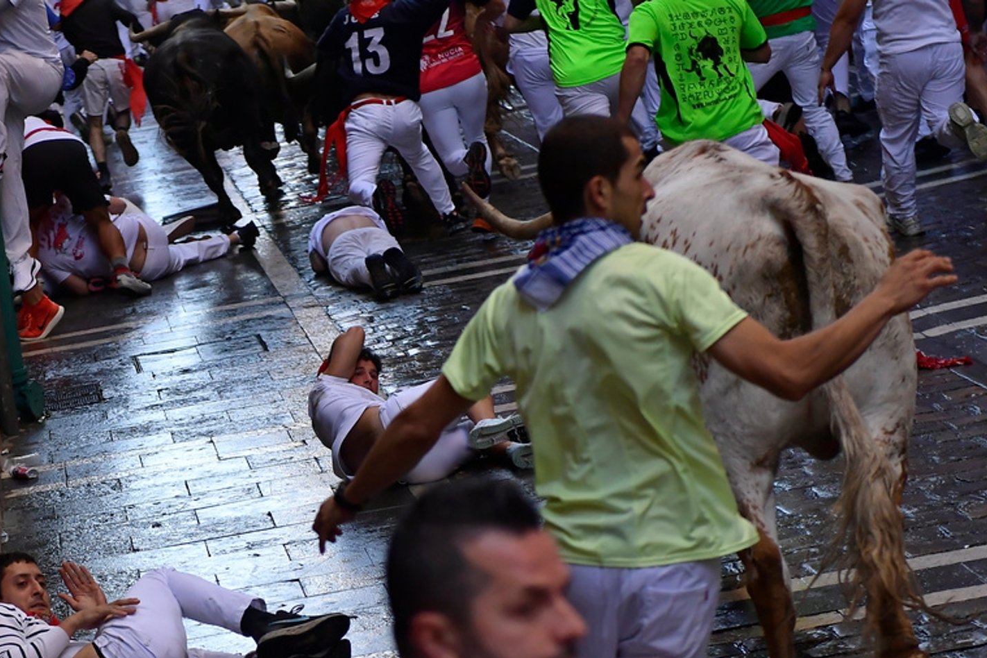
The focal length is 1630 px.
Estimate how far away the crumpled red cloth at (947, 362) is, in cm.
882.0
